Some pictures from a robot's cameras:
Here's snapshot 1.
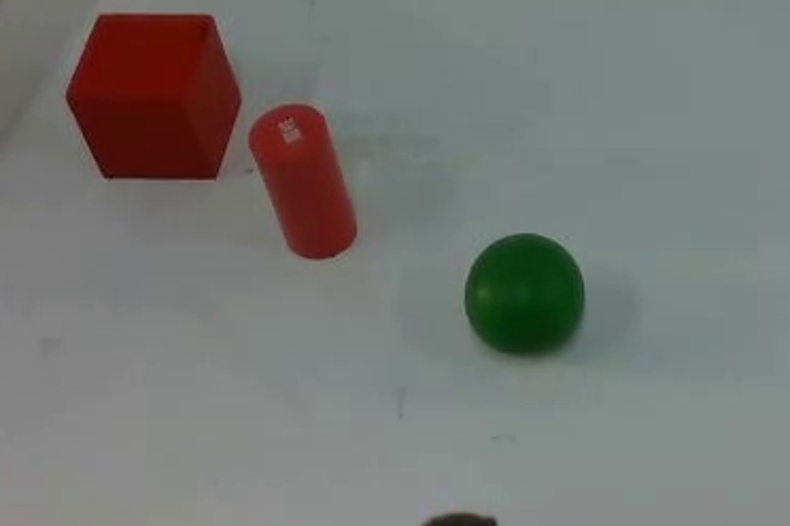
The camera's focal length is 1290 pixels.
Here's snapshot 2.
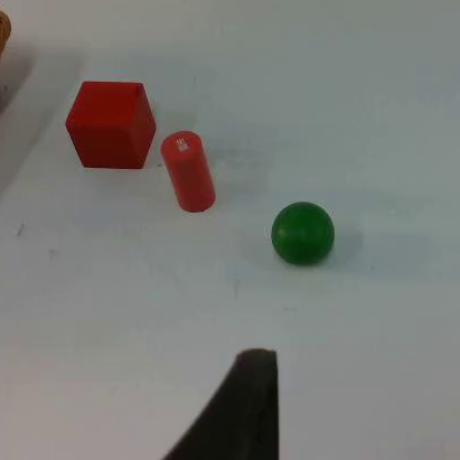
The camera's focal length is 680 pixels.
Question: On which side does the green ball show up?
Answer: right

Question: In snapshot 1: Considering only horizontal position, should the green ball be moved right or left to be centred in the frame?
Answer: left

